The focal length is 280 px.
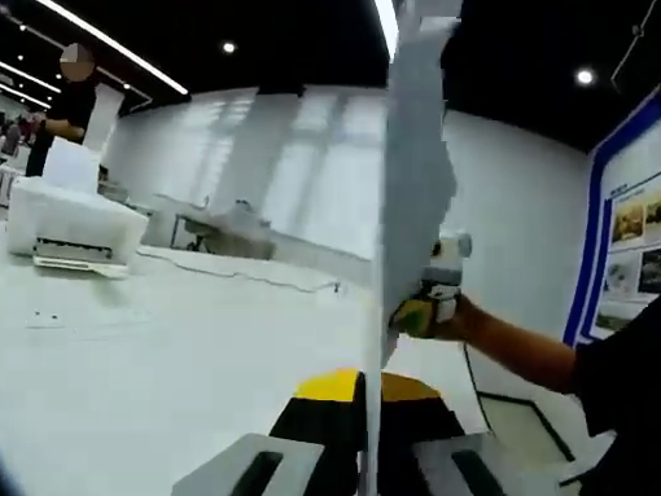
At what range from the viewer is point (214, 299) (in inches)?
25.96

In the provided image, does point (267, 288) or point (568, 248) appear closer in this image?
point (267, 288)

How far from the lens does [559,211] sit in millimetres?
1798

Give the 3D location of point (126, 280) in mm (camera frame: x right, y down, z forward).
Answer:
(-492, 77, 520)

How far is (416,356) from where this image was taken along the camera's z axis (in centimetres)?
64.8

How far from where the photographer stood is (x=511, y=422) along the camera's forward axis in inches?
56.53

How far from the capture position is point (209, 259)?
3.792 ft

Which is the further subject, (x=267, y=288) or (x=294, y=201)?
(x=294, y=201)

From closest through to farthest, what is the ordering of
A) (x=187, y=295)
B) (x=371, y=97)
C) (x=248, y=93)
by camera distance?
(x=187, y=295)
(x=371, y=97)
(x=248, y=93)

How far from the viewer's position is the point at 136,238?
61.0cm

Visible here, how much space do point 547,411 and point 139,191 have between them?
6.00m

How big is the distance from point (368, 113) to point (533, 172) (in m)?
1.76

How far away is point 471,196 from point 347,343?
2035mm

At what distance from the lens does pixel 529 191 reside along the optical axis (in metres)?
1.93

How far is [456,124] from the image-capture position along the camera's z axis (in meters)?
2.25

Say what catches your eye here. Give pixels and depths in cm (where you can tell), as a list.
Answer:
- small slip [44,319]
- white printer [68,225]
- white table [156,374]: 26.7 cm

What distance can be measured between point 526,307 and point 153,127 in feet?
20.02

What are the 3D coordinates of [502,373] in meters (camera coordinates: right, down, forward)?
(1.464, 1.114, 1.871)
